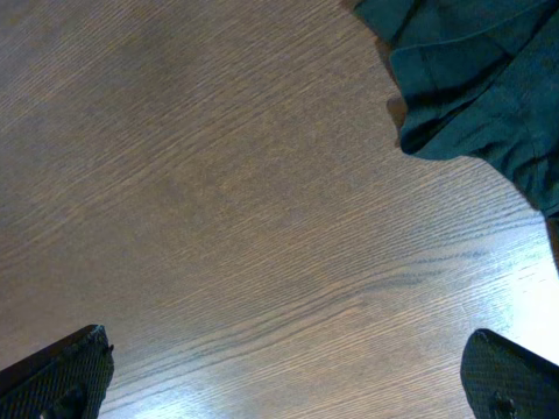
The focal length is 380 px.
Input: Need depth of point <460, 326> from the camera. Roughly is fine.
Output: Close to 29 centimetres.
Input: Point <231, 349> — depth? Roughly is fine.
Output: Estimated at 33 centimetres.
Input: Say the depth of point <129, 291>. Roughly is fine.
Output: Estimated at 34 centimetres.
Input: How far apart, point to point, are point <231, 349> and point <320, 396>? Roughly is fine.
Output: Straight line: 9 centimetres.
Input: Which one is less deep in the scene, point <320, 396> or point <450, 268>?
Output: Point <450, 268>, I think.
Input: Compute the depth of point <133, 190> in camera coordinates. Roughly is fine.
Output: It's roughly 32 centimetres from the lens.
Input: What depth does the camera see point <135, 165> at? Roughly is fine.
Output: Around 32 centimetres.
